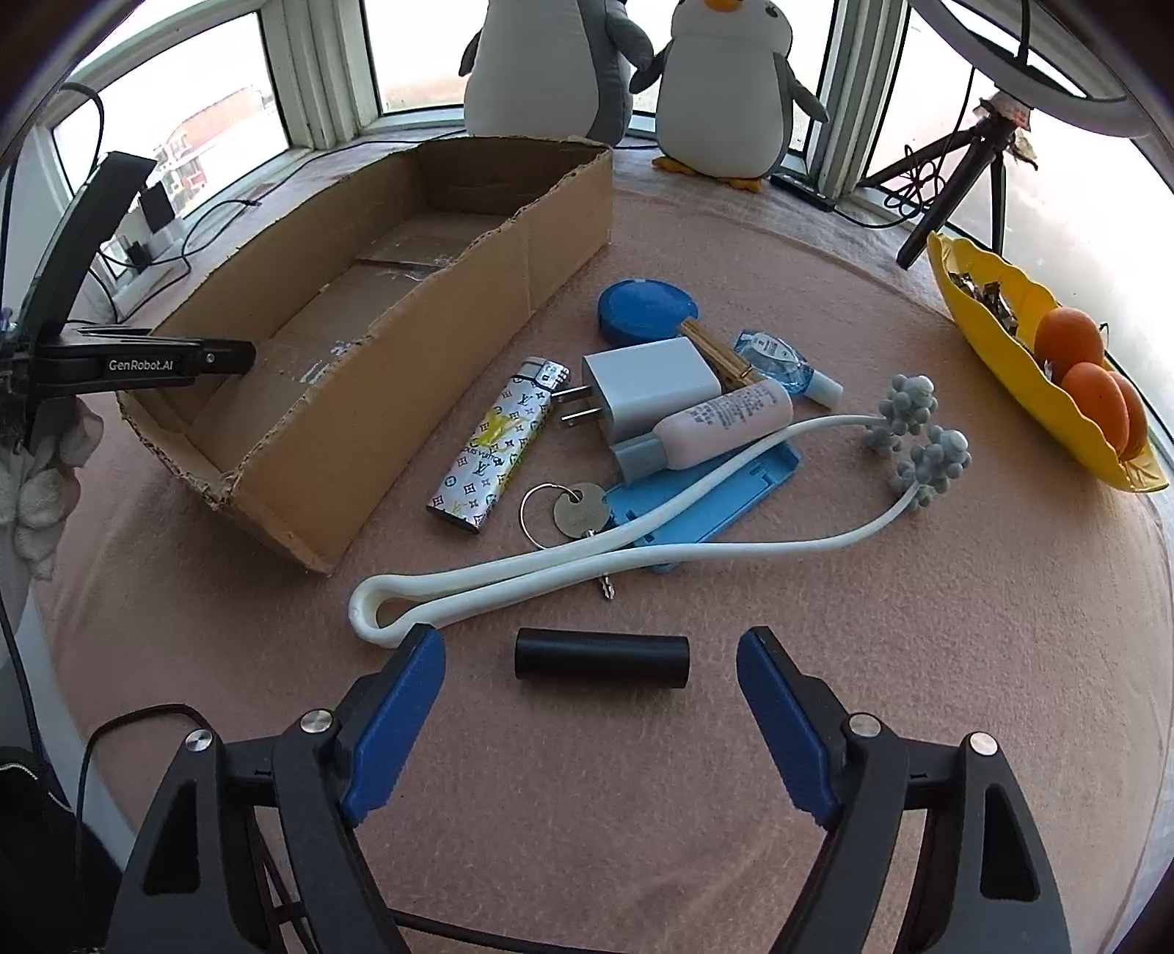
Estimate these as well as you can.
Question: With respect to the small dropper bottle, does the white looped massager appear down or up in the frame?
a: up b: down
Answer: b

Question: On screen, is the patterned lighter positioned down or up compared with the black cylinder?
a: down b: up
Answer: b

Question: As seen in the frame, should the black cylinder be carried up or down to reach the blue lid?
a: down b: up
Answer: b

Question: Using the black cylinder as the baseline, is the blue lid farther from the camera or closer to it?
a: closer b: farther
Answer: b

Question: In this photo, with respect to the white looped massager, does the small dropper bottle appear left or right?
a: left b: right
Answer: b

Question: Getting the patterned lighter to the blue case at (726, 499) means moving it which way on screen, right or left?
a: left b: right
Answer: b

